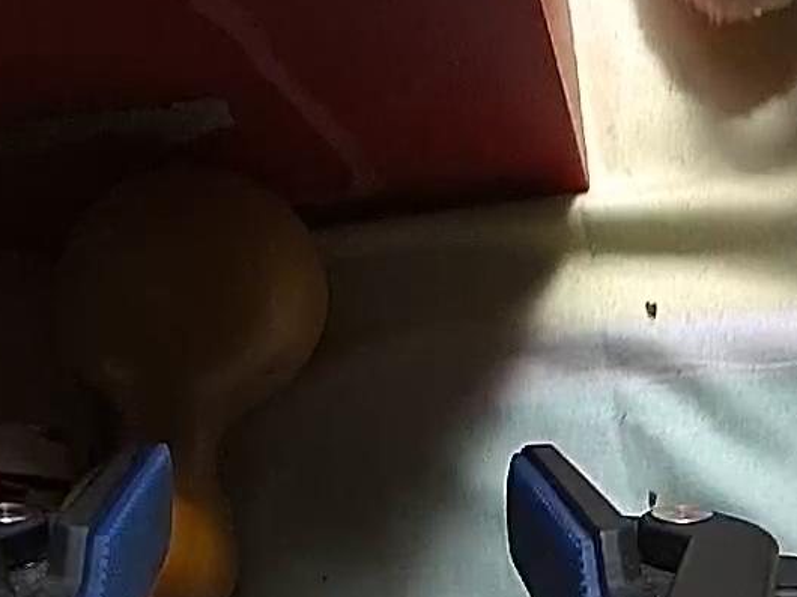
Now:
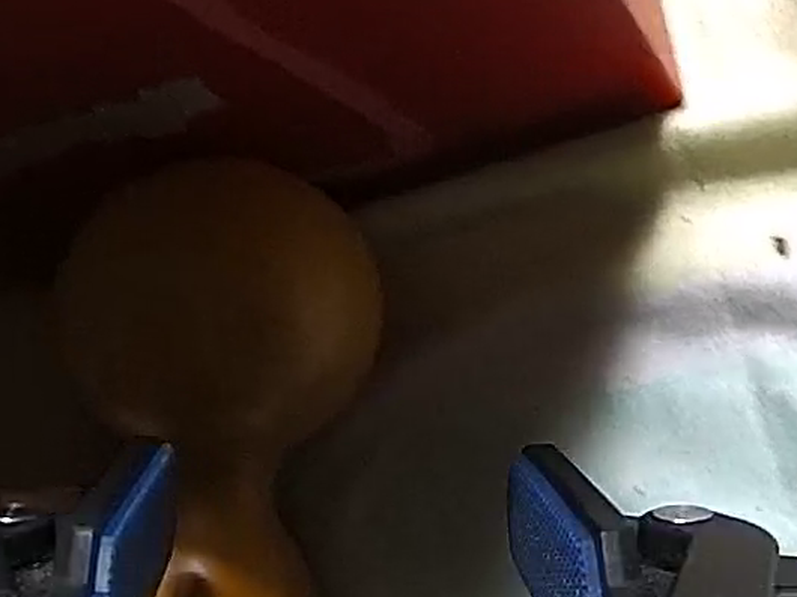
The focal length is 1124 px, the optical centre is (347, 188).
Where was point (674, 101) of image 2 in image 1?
[583, 186]
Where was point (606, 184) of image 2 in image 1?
[521, 243]
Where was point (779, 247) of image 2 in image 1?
[650, 310]
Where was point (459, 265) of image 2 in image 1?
[387, 290]
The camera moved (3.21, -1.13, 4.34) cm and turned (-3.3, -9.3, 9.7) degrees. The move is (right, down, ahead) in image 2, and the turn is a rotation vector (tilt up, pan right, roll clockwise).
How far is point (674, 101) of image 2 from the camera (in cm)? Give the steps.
Same point in image 1: (583, 186)
Lens distortion: too large to triangulate
Estimated depth ≈ 19.7 cm
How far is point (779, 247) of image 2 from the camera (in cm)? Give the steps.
Same point in image 1: (650, 310)
Lens distortion: too large to triangulate
Estimated depth ≈ 18.0 cm
